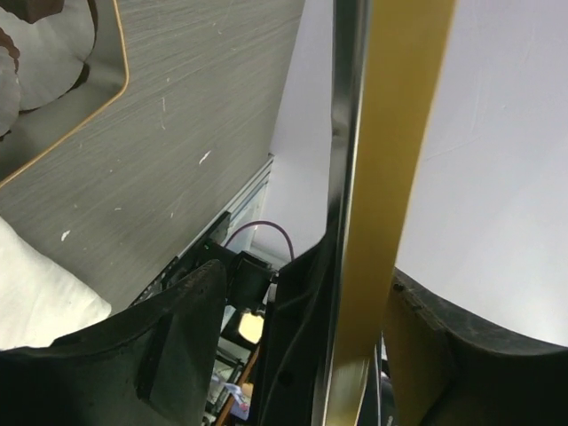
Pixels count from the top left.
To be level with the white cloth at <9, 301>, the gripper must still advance 0.043 m.
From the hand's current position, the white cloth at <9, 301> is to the left.
